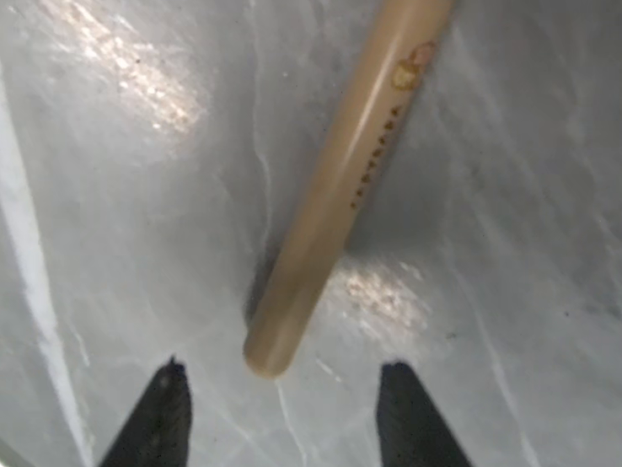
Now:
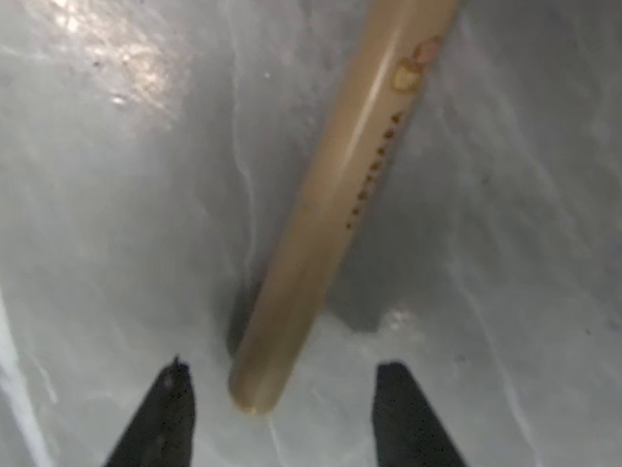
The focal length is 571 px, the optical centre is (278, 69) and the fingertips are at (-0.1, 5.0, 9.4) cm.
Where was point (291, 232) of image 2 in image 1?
[302, 214]
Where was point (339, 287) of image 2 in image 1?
[343, 265]
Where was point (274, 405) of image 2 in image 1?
[283, 372]
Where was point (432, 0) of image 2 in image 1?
[428, 11]
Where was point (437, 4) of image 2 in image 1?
[431, 14]
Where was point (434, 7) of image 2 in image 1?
[429, 16]
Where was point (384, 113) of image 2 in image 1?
[385, 107]
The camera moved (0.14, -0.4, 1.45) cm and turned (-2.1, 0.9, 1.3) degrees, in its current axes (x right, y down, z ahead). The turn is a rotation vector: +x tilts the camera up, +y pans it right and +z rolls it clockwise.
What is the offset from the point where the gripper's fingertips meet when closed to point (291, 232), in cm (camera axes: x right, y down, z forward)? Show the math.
Match in image 1: (302, 214)
Lens distortion: small
With the camera's turn undone = (302, 214) rotated by (2.1, -0.9, -1.3) degrees = (296, 191)
Parallax in y = 191 - 232 = -41 px
Pixels from centre = 191 - 69 = 122 px
Depth = (focal length * move down - pixels from centre * move ahead) / parallax = (571 * (-0.4) - 122 * 1.45) / (-41) = (-228.4 - 176.9) / (-41) = -405.3 / (-41) = 9.9 cm
Right of the camera: about 0.2 cm
Down from the camera: about 2.6 cm
From the fingertips = (right, down, depth) - fingertips = (0.2, 2.6, 9.9) - (-0.1, 5.0, 9.4) = (0.3, -2.4, 0.5) cm
Between the fingers? no
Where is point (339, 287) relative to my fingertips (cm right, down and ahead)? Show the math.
Match in image 1: (343, 265)
Lens distortion: small
With the camera's turn undone = (343, 265) rotated by (2.1, -0.9, -1.3) degrees = (337, 240)
Parallax in y = 240 - 287 = -47 px
Pixels from centre = 240 - 69 = 171 px
Depth = (focal length * move down - pixels from centre * move ahead) / parallax = (571 * (-0.4) - 171 * 1.45) / (-47) = (-228.4 - 247.95) / (-47) = -476.35 / (-47) = 10.1 cm
Right of the camera: about 1.1 cm
Down from the camera: about 3.6 cm
From the fingertips = (right, down, depth) - fingertips = (1.1, 3.6, 10.1) - (-0.1, 5.0, 9.4) = (1.2, -1.4, 0.7) cm
Between the fingers? maybe
